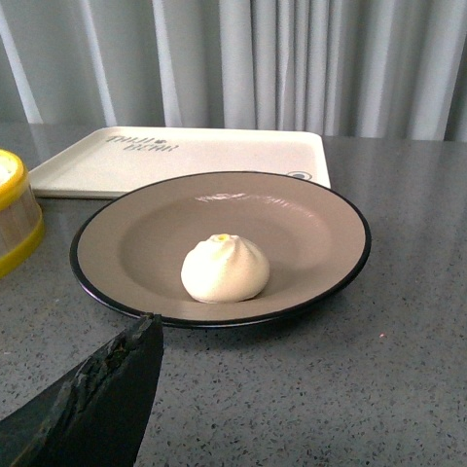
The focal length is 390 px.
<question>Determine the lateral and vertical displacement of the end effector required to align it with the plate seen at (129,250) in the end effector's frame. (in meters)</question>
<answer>left: 0.131 m, down: 0.096 m</answer>
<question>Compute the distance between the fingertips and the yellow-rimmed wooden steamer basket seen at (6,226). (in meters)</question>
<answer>approximately 0.332 m</answer>
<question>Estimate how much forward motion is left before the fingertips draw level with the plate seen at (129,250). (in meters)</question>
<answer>approximately 0.191 m</answer>
